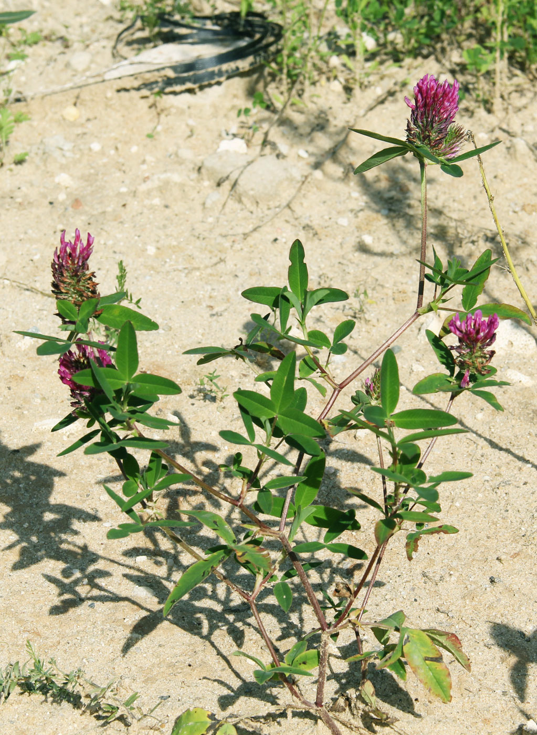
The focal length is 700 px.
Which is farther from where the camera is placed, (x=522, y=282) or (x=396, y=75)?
(x=396, y=75)

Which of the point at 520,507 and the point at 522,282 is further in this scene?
the point at 522,282

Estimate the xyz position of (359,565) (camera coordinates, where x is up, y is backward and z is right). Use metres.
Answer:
(-0.66, -2.33, 0.30)

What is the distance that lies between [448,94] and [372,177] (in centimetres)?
248

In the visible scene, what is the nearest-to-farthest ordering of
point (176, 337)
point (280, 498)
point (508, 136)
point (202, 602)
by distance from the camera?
point (280, 498)
point (202, 602)
point (176, 337)
point (508, 136)

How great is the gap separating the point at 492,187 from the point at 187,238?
1.74 meters

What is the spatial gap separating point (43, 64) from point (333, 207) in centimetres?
253

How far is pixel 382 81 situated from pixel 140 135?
5.40 ft

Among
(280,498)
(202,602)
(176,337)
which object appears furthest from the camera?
(176,337)

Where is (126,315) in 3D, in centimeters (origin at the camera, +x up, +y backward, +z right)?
(12, -163, -33)

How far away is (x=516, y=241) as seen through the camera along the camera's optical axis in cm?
363

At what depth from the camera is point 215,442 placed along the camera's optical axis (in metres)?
2.78

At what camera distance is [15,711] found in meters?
1.85

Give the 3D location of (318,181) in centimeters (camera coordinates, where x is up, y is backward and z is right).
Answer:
(109, -409, 29)

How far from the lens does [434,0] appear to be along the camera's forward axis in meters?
4.68

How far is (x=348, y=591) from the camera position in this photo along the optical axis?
217 cm

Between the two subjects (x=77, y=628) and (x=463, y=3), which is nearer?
(x=77, y=628)

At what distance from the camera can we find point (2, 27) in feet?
16.4

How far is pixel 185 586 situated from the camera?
1.48 m

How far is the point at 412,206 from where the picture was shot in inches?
154

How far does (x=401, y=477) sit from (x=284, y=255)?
244cm

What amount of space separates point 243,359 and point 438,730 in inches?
43.3

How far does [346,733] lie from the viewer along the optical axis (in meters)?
1.82
